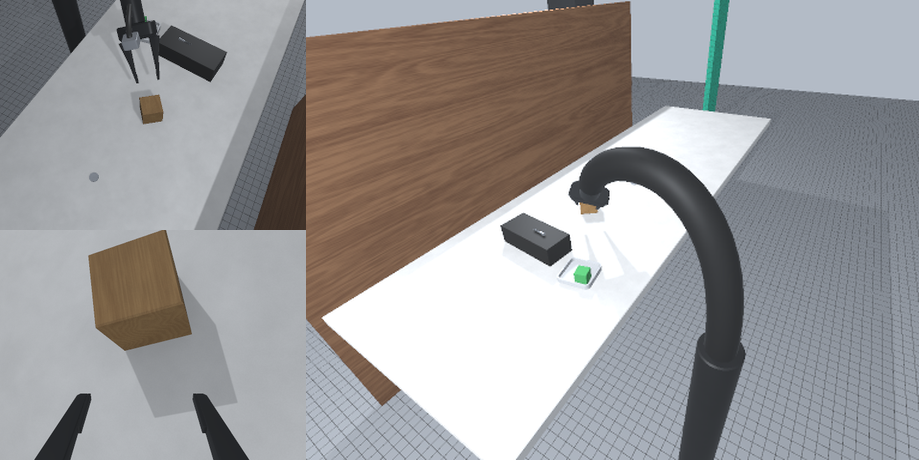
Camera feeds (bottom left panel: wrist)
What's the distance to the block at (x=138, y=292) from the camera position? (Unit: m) 0.147m
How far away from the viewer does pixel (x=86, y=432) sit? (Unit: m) 0.187m
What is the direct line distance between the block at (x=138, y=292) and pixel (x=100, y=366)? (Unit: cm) 8.0cm
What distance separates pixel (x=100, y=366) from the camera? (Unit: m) 0.200m
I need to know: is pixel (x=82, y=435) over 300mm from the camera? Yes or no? no
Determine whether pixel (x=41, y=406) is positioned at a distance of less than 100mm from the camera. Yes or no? no
